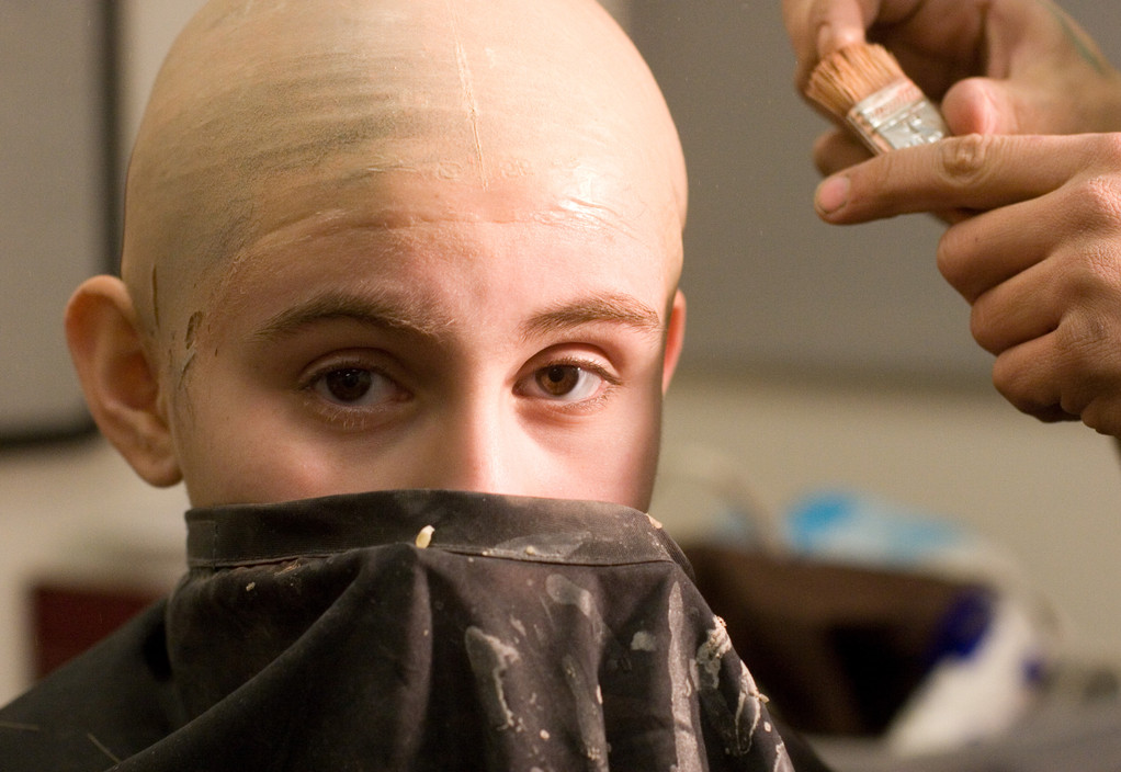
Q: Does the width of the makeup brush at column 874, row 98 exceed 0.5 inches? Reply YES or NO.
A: YES.
